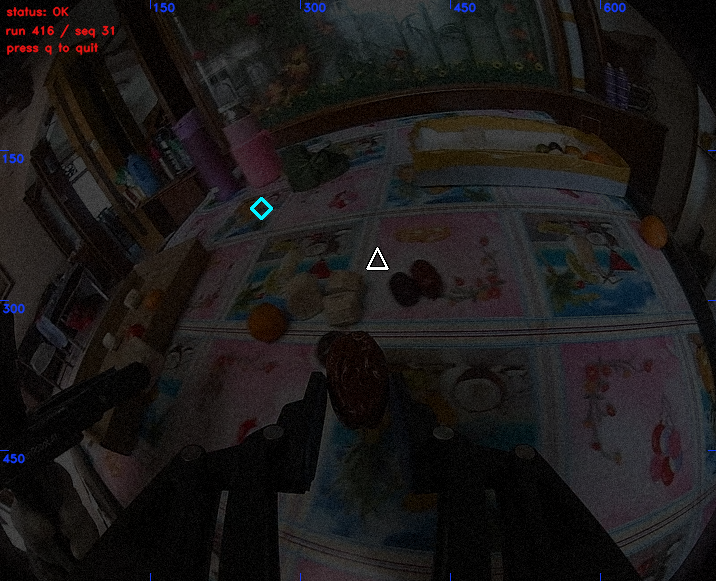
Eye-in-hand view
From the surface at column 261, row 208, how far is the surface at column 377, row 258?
Around 26.5 cm
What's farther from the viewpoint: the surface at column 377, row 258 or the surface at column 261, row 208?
The surface at column 261, row 208
